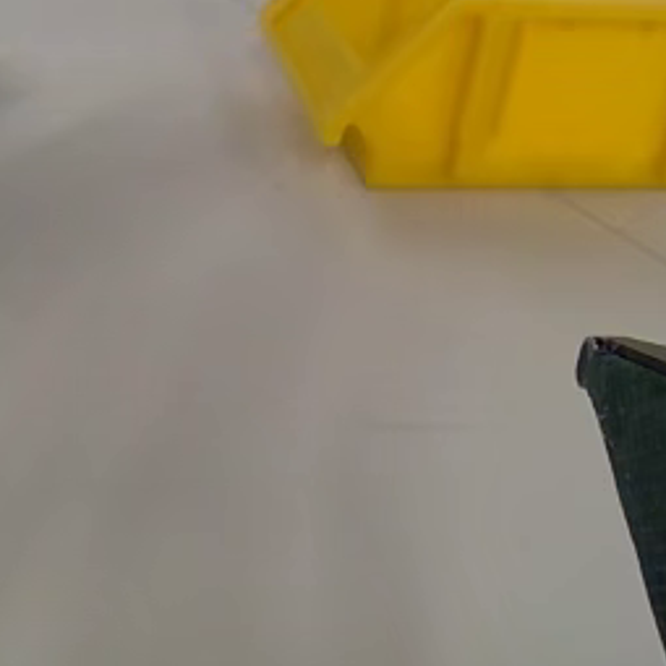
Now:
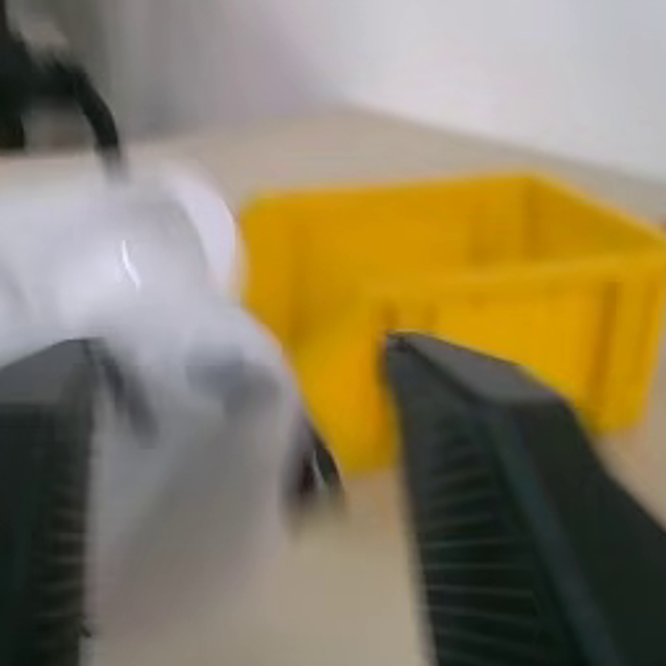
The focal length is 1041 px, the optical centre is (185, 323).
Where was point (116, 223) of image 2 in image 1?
moved
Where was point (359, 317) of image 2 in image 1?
[442, 23]
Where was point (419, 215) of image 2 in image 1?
out of view
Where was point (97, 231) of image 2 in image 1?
moved
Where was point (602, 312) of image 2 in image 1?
out of view
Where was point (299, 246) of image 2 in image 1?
out of view
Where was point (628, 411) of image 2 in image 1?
out of view
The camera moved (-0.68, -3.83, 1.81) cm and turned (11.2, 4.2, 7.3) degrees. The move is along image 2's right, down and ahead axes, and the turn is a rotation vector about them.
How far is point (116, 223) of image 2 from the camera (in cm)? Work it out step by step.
Same point in image 1: it moved, so can't triangulate
Depth by eye ≈ 13.1 cm
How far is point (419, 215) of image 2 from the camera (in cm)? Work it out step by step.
Same point in image 1: out of view, so can't triangulate
Depth by eye ≈ 47.4 cm
